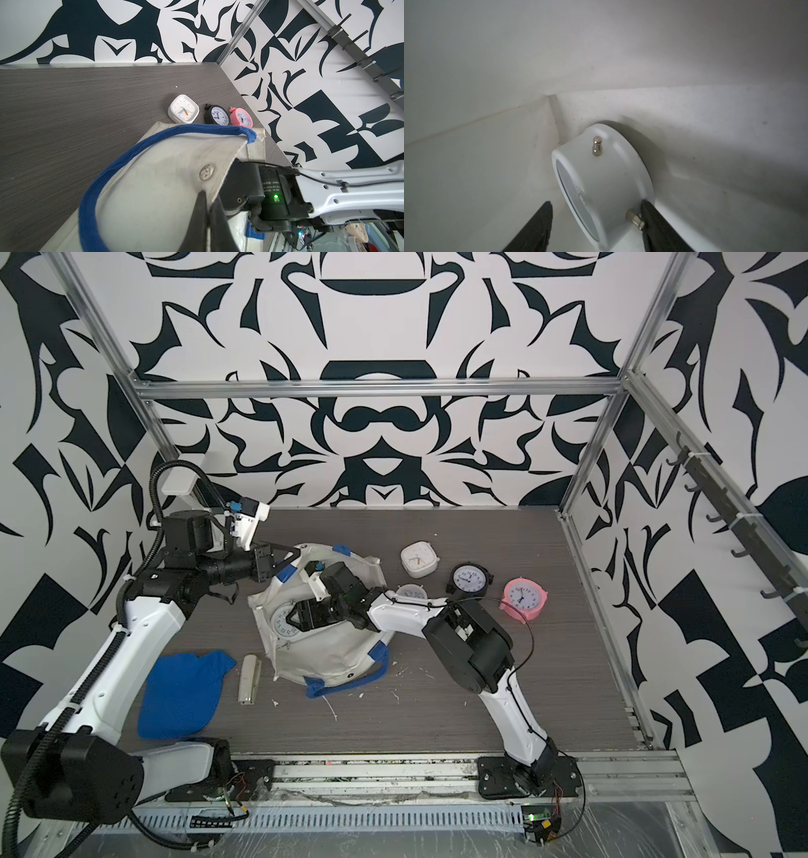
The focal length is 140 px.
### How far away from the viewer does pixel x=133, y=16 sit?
The camera sees pixel x=133, y=16 at a depth of 414 mm.

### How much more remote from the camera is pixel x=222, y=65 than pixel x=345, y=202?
Pixel x=222, y=65 is more remote from the camera than pixel x=345, y=202 by 723 mm.

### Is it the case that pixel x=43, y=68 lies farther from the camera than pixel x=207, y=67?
no

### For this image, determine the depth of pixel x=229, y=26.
The depth of pixel x=229, y=26 is 721 mm.

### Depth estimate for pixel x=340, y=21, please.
From where the picture was taken, pixel x=340, y=21 is about 524 mm away.

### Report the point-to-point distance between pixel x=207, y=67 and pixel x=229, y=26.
As the crow flies, pixel x=207, y=67 to pixel x=229, y=26 is 219 mm.

